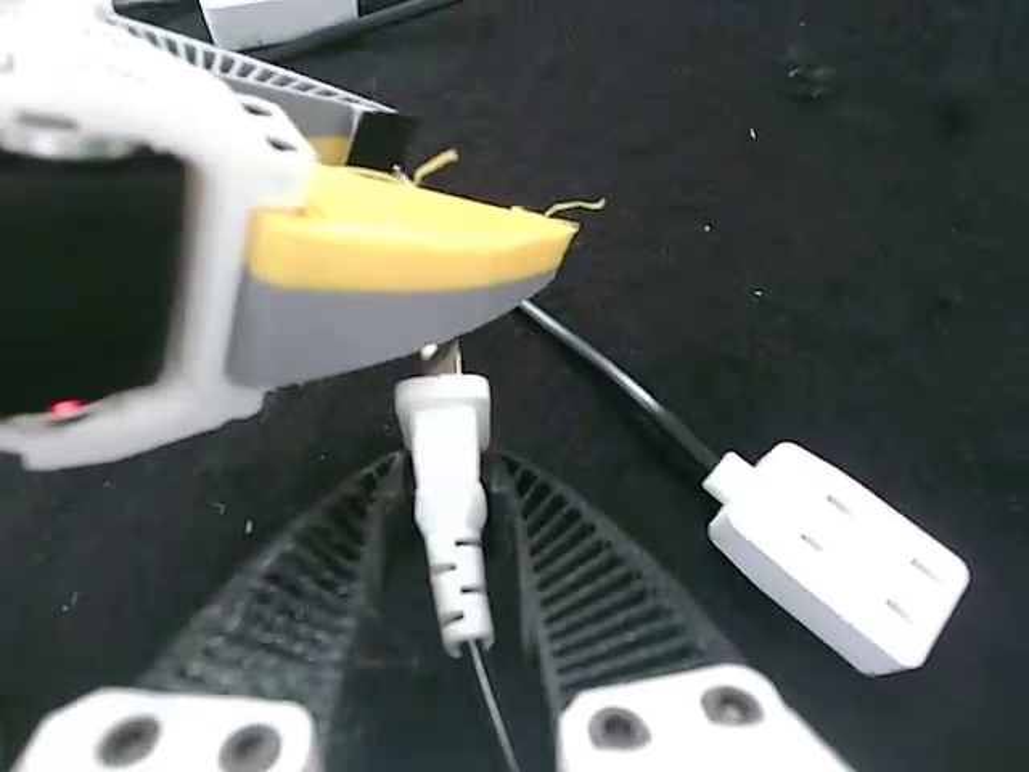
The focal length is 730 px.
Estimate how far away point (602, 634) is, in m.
0.088
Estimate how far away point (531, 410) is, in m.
0.195
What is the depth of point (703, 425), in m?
0.193
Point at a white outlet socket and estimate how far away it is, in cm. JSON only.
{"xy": [838, 554], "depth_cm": 15.8}
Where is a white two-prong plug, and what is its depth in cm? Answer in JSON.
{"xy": [447, 483], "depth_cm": 11.5}
